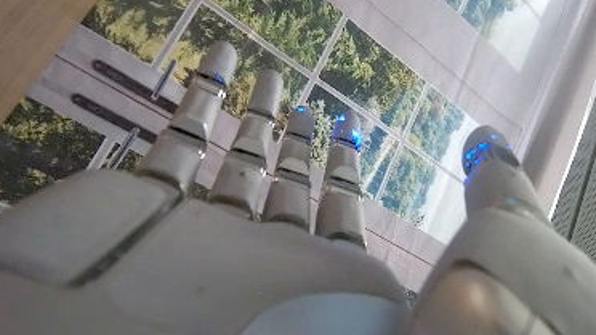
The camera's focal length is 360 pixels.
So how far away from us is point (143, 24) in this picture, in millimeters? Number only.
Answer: 488
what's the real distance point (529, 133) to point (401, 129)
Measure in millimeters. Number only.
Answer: 323
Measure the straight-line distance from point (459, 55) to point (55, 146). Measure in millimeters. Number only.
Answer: 642
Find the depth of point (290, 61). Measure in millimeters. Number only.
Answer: 550
